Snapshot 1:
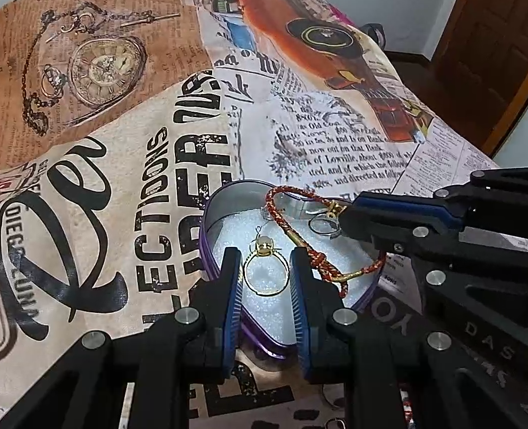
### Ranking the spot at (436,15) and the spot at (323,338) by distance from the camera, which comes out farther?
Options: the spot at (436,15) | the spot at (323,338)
the spot at (436,15)

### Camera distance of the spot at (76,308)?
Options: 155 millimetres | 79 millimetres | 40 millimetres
155 millimetres

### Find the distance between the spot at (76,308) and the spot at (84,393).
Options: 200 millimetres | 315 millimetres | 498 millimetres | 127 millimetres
127 millimetres

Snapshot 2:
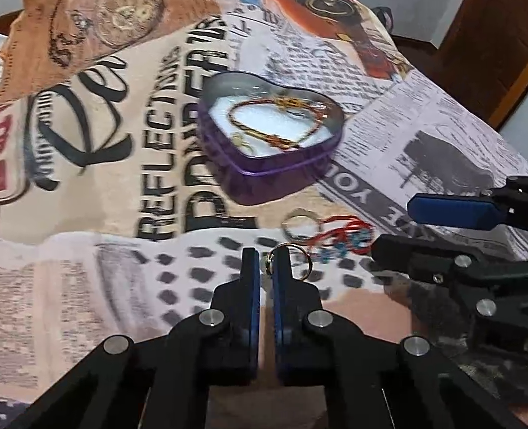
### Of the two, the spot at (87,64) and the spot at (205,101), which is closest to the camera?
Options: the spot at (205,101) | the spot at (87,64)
the spot at (205,101)

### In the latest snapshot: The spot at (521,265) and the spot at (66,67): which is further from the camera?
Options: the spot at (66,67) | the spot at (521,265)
the spot at (66,67)

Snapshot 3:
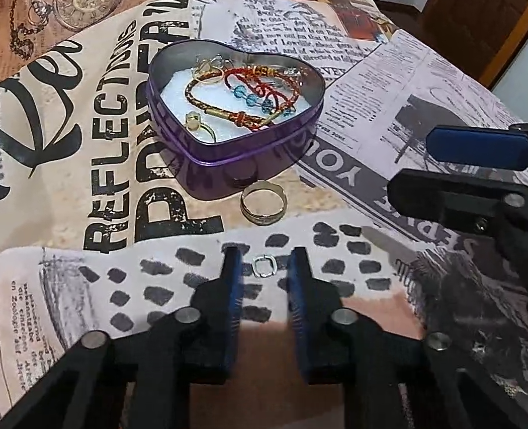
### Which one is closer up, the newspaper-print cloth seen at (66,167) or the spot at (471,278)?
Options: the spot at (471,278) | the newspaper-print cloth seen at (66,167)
the spot at (471,278)

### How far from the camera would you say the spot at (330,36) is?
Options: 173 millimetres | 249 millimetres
249 millimetres

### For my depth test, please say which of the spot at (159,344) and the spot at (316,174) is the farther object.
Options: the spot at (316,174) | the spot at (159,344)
the spot at (316,174)

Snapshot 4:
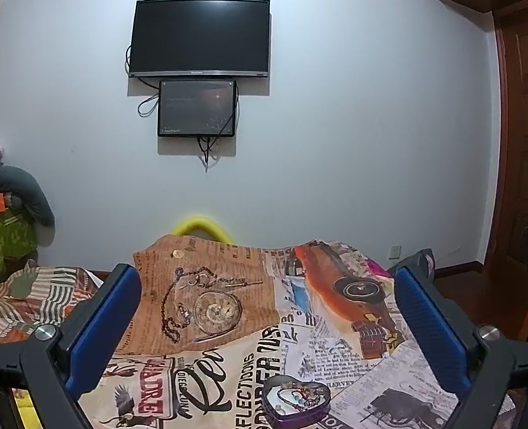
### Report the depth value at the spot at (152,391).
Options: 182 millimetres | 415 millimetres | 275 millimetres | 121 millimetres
415 millimetres

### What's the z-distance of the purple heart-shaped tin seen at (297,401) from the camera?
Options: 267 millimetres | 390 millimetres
390 millimetres

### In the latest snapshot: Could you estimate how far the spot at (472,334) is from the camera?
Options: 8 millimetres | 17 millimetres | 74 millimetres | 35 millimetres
74 millimetres

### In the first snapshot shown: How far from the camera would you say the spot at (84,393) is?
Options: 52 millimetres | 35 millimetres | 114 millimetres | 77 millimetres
52 millimetres

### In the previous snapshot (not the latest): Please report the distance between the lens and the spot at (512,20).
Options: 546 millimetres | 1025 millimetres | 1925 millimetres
1025 millimetres

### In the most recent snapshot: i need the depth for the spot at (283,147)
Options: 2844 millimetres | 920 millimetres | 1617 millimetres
1617 millimetres

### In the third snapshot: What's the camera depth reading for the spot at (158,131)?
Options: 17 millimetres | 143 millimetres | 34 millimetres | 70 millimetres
143 millimetres

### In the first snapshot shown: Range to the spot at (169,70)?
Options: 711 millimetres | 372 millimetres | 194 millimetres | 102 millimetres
372 millimetres

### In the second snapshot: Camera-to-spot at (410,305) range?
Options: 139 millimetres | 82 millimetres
139 millimetres

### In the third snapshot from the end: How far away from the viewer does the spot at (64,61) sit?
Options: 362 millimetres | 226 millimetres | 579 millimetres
362 millimetres

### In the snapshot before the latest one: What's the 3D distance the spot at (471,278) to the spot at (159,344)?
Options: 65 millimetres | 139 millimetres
139 millimetres

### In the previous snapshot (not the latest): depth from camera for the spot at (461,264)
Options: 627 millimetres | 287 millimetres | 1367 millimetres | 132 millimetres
132 millimetres

